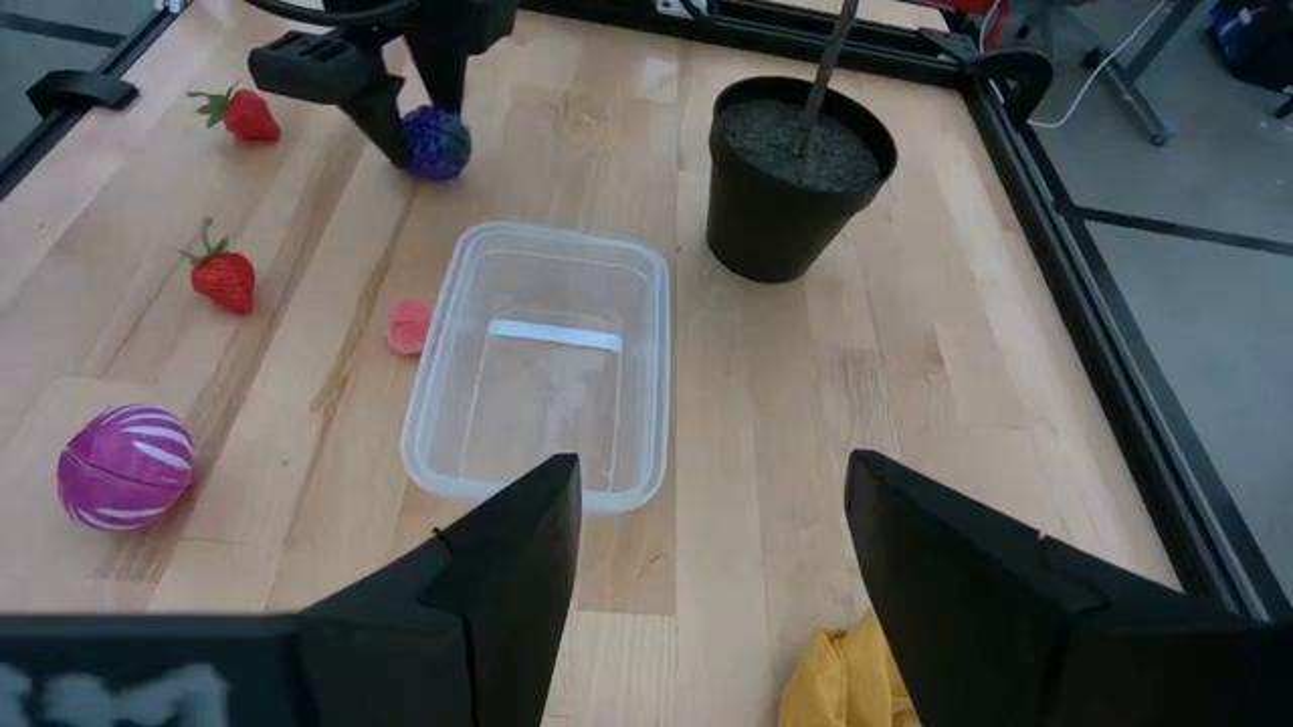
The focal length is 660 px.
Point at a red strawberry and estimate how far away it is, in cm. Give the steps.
Position in the image: (223, 279)
Edges: (199, 291), (239, 255)
Size in the image = √((239 − 199)² + (291 − 255)²) = 54 px
Real size ≈ 2.9 cm
Distance from the camera = focal length × real size ÷ size in the image = 660 × 2.9 ÷ 54 = 35.4 cm
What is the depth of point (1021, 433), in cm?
42.2
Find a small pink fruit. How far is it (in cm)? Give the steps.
Position in the image: (411, 316)
Edges: (409, 299), (409, 354)
Size in the image = 354 − 299 = 55 px
Real size ≈ 3.3 cm
Distance from the camera = focal length × real size ÷ size in the image = 660 × 3.3 ÷ 55 = 39.6 cm
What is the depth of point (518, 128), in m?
0.519
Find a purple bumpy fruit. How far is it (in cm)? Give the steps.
Position in the image: (437, 138)
Edges: (436, 110), (436, 178)
Size in the image = 178 − 110 = 68 px
Real size ≈ 4.5 cm
Distance from the camera = focal length × real size ÷ size in the image = 660 × 4.5 ÷ 68 = 43.7 cm
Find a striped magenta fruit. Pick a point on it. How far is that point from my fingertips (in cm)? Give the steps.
Where the fingertips would meet: at (711, 477), depth ≈ 10.9 cm
Striped magenta fruit: at (128, 455), depth ≈ 27.4 cm
Forward = object depth − fingertip depth = 27.4 − 10.9 = 16.5 cm
Right of the fingertips ≈ -23.1 cm
Down from the fingertips ≈ 1.9 cm
Straight-line distance = √(forward² + right² + down²) = √(16.5² + (-23.1)² + 1.9²) = 28.5 cm
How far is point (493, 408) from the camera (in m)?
0.368
